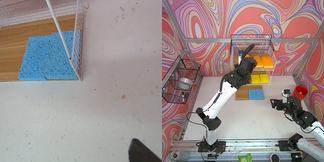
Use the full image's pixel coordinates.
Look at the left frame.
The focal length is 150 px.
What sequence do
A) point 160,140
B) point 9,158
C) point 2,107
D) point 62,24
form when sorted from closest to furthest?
point 160,140 < point 9,158 < point 2,107 < point 62,24

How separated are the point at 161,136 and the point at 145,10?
0.273 meters

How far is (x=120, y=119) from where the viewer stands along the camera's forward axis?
0.311m

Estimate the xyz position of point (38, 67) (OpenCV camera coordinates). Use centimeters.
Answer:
(-11.0, -3.3, 36.3)

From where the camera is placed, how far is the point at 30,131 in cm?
33.4

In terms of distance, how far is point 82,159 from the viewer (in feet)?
0.979

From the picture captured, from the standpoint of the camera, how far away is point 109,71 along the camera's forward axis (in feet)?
1.144

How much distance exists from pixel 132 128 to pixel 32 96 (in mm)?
224

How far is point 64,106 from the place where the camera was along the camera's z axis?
0.339 metres

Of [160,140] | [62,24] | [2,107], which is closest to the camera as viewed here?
[160,140]

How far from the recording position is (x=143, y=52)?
1.153ft

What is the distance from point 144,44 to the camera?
1.174 feet

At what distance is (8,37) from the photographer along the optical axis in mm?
440

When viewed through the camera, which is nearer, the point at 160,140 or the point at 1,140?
the point at 160,140

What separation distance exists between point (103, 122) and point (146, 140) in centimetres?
7.5

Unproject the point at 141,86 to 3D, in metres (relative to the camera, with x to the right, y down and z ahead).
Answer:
(0.116, 0.009, 0.325)

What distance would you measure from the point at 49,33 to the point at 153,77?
27.2cm

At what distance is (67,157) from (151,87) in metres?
0.207

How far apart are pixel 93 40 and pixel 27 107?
22.7 centimetres

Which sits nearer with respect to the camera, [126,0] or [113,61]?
[113,61]

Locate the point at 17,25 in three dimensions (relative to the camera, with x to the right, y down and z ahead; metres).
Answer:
(-0.213, -0.173, 0.453)

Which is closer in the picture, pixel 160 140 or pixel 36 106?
pixel 160 140

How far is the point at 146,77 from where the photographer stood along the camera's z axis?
13.03 inches
